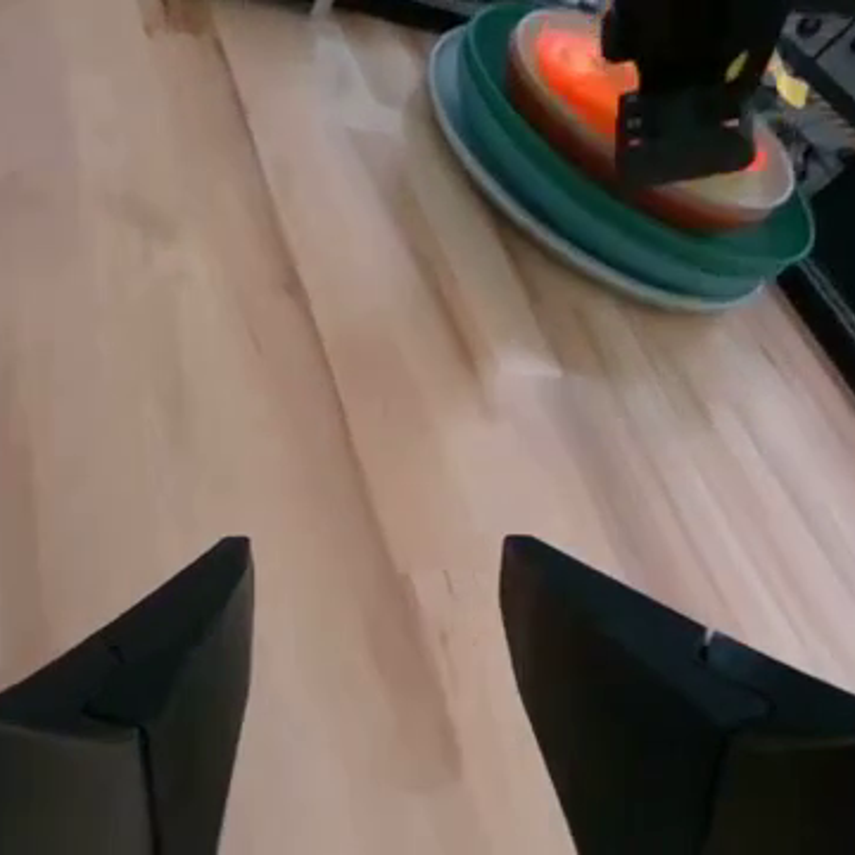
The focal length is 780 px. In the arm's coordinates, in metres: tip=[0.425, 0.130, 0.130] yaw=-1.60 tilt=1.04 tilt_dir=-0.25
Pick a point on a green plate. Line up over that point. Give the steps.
Green plate: at (656, 250)
Going straight down, the gripper lands at: (176, 781)
Gap right in the image ~ 0.222 m
Gap up in the image ~ 0.279 m
Image right, in the arm's axes = (cos(yaw), sin(yaw)) = (cos(-1.60), sin(-1.60)) = (-0.029, -1.000)
Image up, in the arm's axes = (-sin(yaw), cos(yaw)) = (1.000, -0.029)
Move = gap right * image right + gap up * image up = 0.222 * (-0.029, -1.000) + 0.279 * (1.000, -0.029) = (0.273, -0.230) m
Goal = tip + move = (0.425, 0.130) + (0.273, -0.230) = (0.698, -0.100) m
Length of the move = sqrt(0.273**2 + (-0.230)**2) = 0.357 m
Lined up before moving (within 0.02 m)? 0.357 >= 0.02, so no
